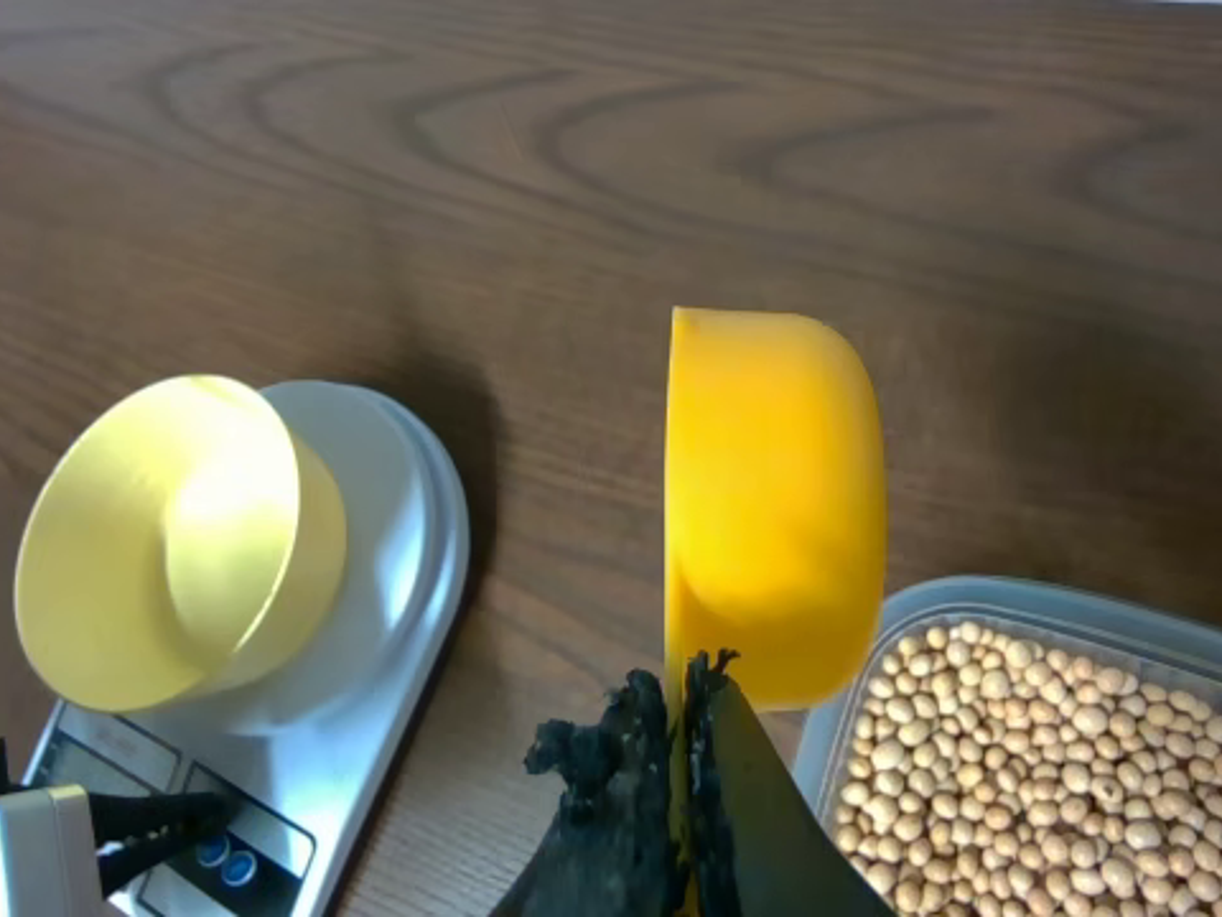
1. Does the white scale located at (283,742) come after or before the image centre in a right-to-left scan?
after
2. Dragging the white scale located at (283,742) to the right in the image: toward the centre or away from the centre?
toward the centre
